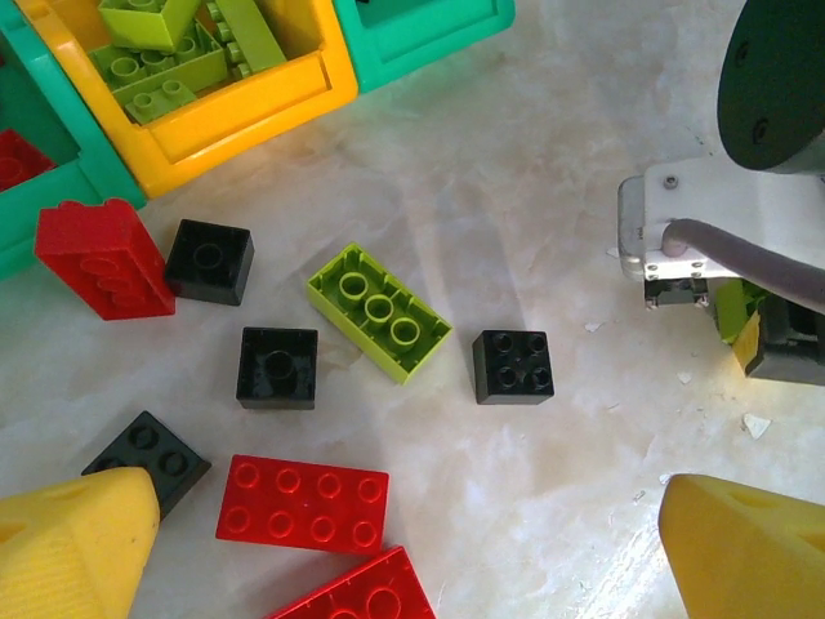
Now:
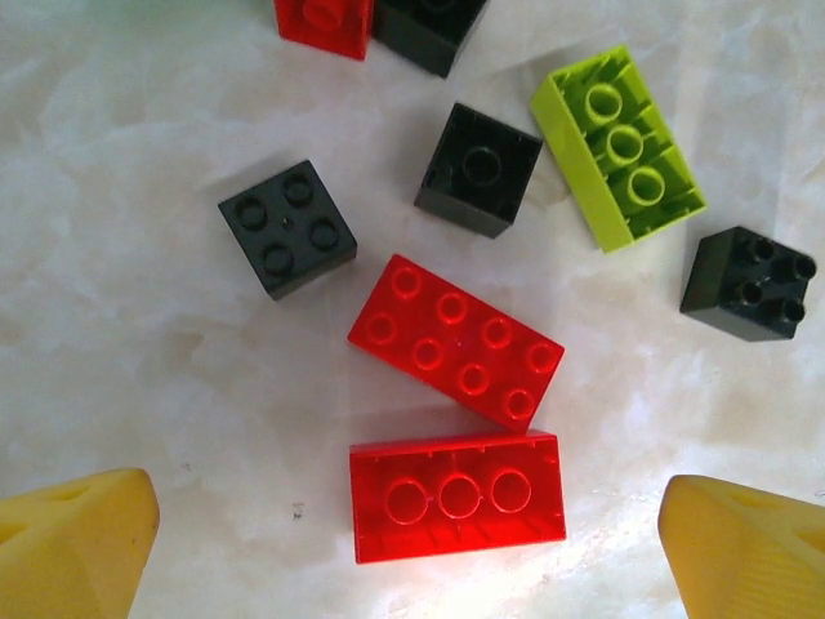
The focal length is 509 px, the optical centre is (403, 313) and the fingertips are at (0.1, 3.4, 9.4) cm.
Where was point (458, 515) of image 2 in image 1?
out of view
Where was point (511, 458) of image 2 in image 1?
[374, 579]
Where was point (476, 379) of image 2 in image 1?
[325, 527]
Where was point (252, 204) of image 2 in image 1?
[108, 461]
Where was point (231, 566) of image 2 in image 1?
out of view
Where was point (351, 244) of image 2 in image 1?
[198, 460]
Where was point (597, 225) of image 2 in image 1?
[387, 368]
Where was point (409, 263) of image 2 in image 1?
[245, 458]
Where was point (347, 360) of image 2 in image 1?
[228, 551]
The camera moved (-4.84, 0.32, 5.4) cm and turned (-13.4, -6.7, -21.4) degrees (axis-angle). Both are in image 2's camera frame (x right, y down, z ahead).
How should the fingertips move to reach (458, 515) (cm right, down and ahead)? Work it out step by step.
Match in image 1: out of view, so can't triangulate
Depth by eye ≈ 15.1 cm
Right of the camera = (x − centre x) × depth / focal length = (458 − 403) × 15.1 / 509 = 1.6 cm
Down from the camera = (y − centre y) × depth / focal length = (515 − 313) × 15.1 / 509 = 6.0 cm
From the fingertips = (right, down, depth) − fingertips = (1.6, 6.0, 15.1) − (0.1, 3.4, 9.4) = (1.5, 2.6, 5.7) cm
Would the fingertips close on that exact spot? no
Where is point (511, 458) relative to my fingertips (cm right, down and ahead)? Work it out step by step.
Match in image 1: (374, 579)
Lens distortion: small
With the camera's turn undone = (374, 579) rotated by (13.4, 6.7, 21.4) degrees = (367, 427)
Shift in x = 367 − 511 = -144 px
Pixels from centre = 367 − 403 = -36 px
Depth = (focal length × move right − pixels from centre × move ahead) / shift = (509 × (-4.84) − (-36) × 5.4) / (-144) = (-2463.56 − (-194.4)) / (-144) = -2269.16 / (-144) = 15.8 cm
Right of the camera = (x − centre x) × depth / focal length = (511 − 403) × 15.8 / 509 = 3.4 cm
Down from the camera = (y − centre y) × depth / focal length = (458 − 313) × 15.8 / 509 = 4.5 cm
From the fingertips = (right, down, depth) − fingertips = (3.4, 4.5, 15.8) − (0.1, 3.4, 9.4) = (3.3, 1.1, 6.4) cm
Would the fingertips close on that exact spot? no
